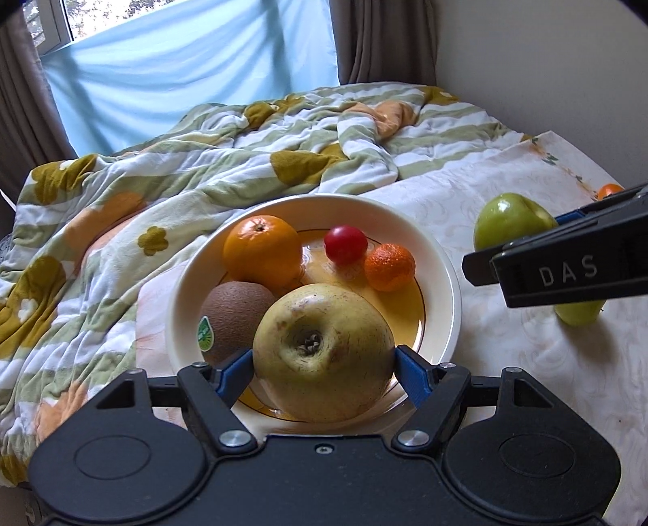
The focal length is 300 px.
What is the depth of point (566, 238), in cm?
6.9
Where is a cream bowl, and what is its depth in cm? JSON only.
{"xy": [442, 259], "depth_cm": 19.1}
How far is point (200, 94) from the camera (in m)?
1.054
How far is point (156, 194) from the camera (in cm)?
65.0
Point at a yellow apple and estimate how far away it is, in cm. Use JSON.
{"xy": [324, 352], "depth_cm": 11.5}
